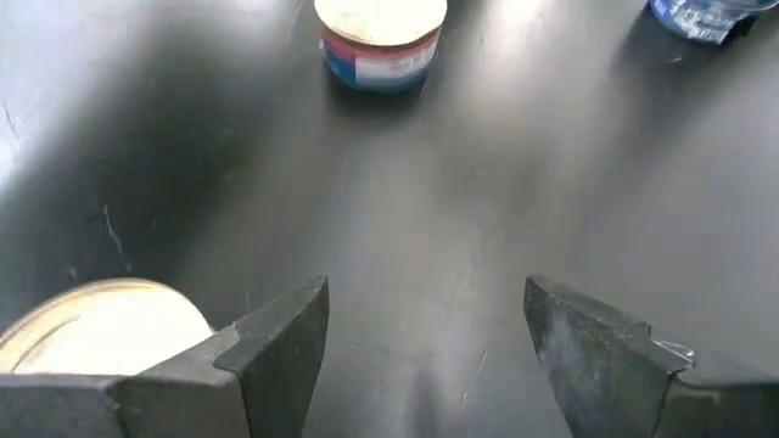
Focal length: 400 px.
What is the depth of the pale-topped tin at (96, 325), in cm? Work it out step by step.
True size ≈ 7.0 cm
Endpoints: (14, 324), (211, 328)
Size in the image = √((211 - 14)² + (328 - 324)²) = 197 px
Depth = focal length · true size / size in the image = 400 · 7.0 / 197 = 14.2 cm
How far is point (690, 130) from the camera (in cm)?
28.0
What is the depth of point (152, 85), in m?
0.265
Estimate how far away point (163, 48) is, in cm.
28.2
